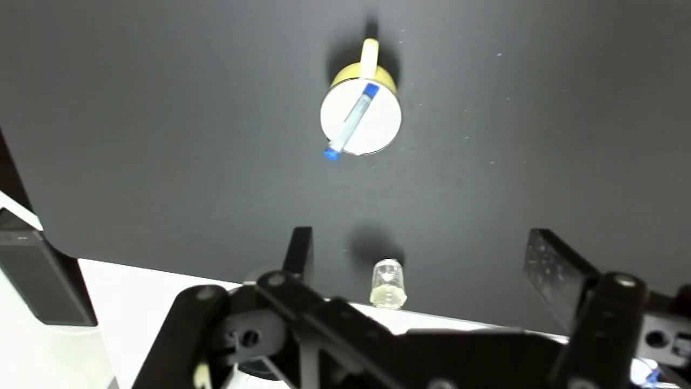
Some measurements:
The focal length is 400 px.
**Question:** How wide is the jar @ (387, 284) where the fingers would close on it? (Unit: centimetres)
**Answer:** It's about 5.2 cm across.

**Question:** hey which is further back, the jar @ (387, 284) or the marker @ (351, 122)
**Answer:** The jar sits farther back.

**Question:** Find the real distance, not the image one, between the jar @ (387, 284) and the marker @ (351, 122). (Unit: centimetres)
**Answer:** roughly 29.7 cm

